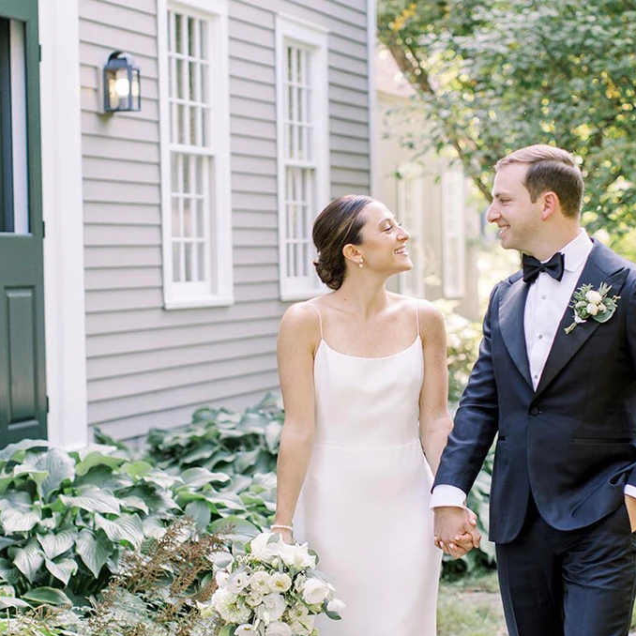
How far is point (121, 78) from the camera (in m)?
7.777
